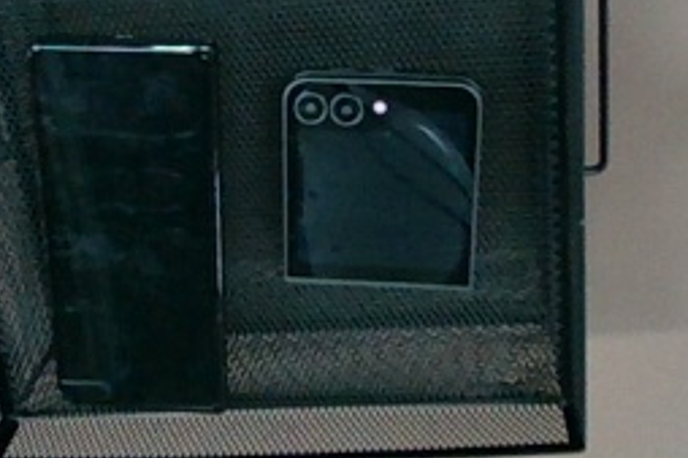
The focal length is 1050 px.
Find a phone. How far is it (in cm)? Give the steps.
Position in the image: (125, 107)
Opposite edges: (46, 228), (217, 223)
Apparent size = sqrt((217 - 46)^2 + (228 - 223)^2) = 171 px
Physical size ≈ 6.8 cm
Distance from the camera = focal length * physical size / apparent size = 1050 * 6.8 / 171 = 41.8 cm
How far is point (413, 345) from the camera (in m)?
0.479
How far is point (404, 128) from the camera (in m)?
0.377
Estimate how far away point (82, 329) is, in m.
0.423
